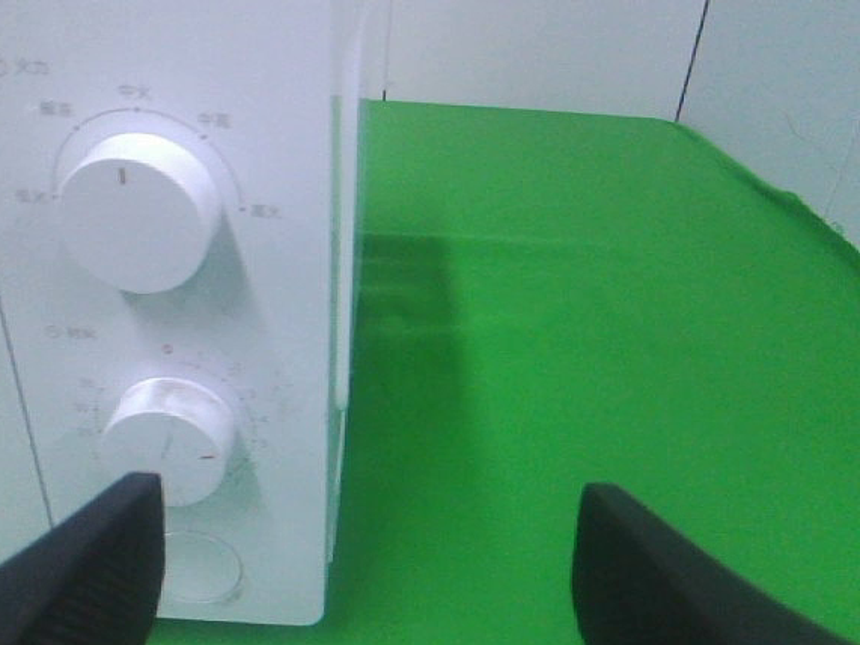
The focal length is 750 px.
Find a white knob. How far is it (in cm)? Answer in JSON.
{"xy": [139, 202], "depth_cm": 18.3}
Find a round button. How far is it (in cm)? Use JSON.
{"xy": [202, 573], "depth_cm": 26.5}
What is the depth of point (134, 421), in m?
0.215
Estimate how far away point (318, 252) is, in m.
0.207
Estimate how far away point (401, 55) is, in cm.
94.6
